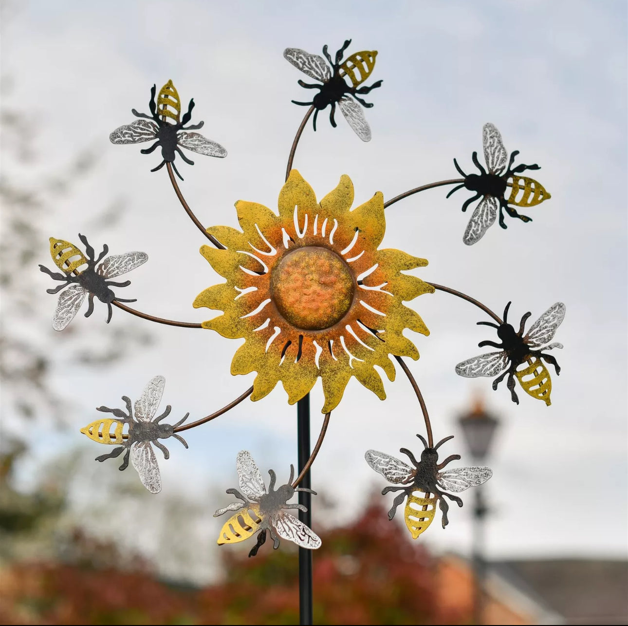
- For a two-finger grasp, how wide is the textured flower center at pixel column 312, row 288?
- 7.9 cm
- Would you mind estimating how wide the yellow painted metal at pixel column 313, row 339 is?
- 21.8 cm
- Please work out how wide the metal bee at pixel column 424, row 483 is.
- 10.5 cm
- Find the true width of the sunflower ornament at pixel column 309, row 312.
- 46.8 cm
